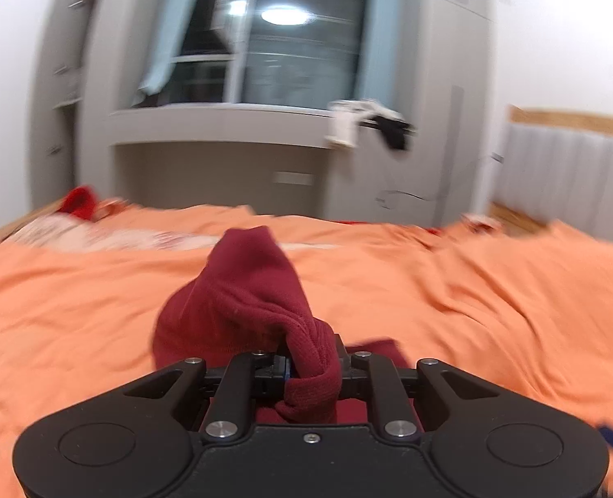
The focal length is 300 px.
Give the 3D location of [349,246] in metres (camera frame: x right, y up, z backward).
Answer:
(0.094, 0.006, -0.669)

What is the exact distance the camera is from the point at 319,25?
2.139 meters

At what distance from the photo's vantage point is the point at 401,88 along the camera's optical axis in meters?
1.841

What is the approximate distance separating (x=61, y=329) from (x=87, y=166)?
1721 mm

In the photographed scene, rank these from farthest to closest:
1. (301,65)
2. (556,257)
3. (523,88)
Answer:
(301,65) > (523,88) > (556,257)

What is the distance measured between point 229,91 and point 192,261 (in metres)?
2.056

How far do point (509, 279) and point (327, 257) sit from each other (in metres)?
0.363

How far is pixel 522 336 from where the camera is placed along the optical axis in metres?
0.360

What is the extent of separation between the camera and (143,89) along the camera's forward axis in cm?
155.4

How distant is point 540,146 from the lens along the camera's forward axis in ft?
3.269

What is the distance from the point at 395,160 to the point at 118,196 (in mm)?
1771

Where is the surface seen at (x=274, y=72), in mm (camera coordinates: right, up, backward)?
(-270, 1477, -2247)

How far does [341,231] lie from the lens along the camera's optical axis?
45.61 inches

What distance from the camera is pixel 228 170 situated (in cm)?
217.4

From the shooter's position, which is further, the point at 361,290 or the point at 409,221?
the point at 409,221

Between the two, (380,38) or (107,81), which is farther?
(380,38)

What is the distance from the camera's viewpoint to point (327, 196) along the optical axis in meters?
1.827

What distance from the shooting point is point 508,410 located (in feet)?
0.187

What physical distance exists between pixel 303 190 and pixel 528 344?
2.051 metres

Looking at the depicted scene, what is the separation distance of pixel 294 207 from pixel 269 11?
1773mm

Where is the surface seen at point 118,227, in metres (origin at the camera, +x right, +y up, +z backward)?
(-0.667, 0.086, -0.940)

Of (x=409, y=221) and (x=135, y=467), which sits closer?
(x=135, y=467)

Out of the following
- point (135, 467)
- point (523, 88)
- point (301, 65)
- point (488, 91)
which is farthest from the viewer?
point (301, 65)
